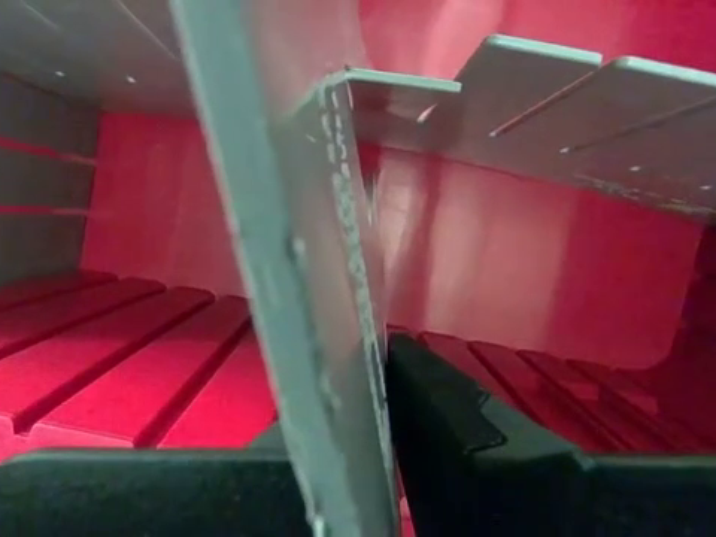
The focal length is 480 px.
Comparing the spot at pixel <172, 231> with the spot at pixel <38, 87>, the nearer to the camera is the spot at pixel <38, 87>.
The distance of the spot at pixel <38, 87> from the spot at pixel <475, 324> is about 24 cm.
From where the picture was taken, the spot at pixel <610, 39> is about 26 cm away.
